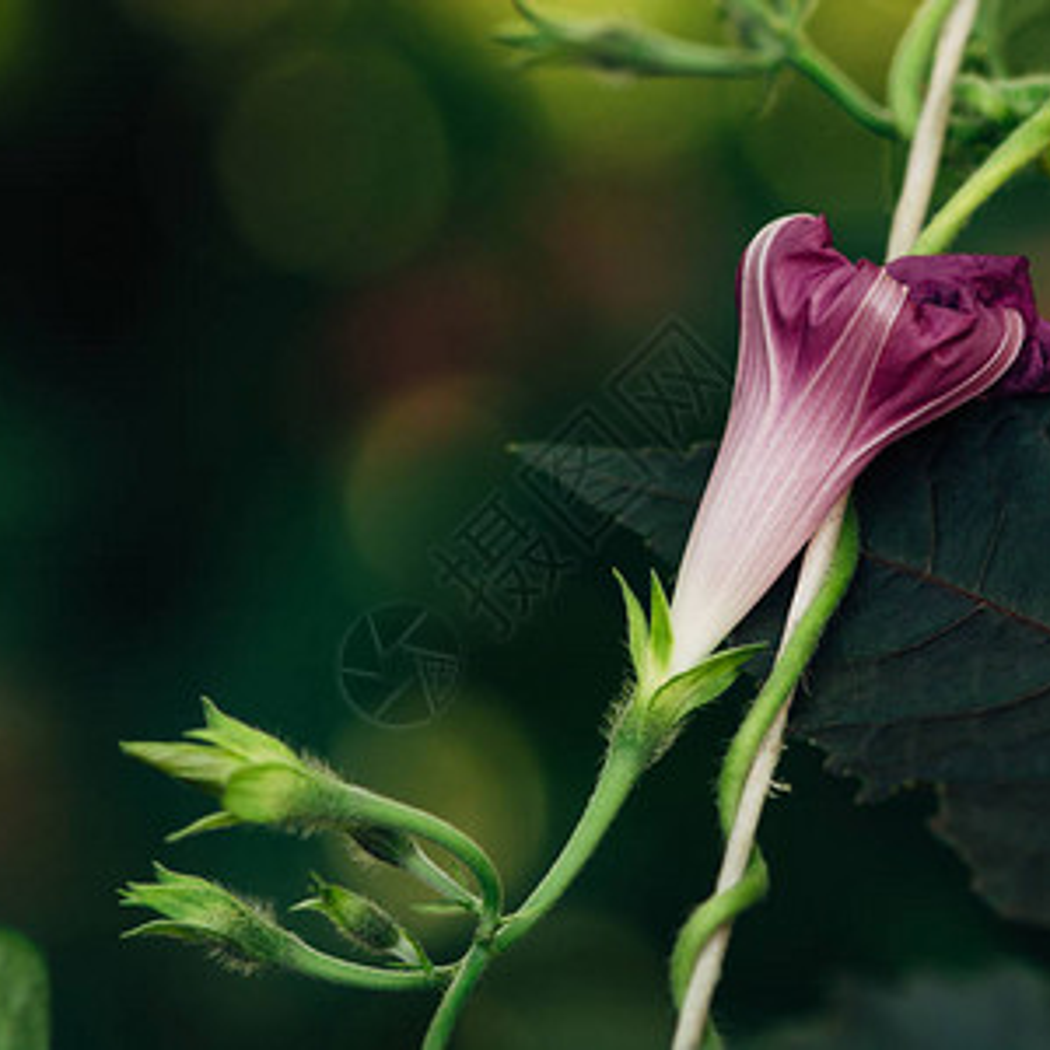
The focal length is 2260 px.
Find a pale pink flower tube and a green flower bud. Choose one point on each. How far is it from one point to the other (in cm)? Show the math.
Pale pink flower tube: at (845, 397), depth ≈ 22.4 cm
Green flower bud: at (239, 764), depth ≈ 21.2 cm
Offset across the image ≈ 6.8 cm
Depth offset = 22.4 − 21.2 = 1.2 cm
Distance = √(offset across the image² + depth offset²) = √(6.8² + 1.2²) = 6.9 cm
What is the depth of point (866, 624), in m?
0.23
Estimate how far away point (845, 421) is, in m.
0.23
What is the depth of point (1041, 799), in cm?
20.8
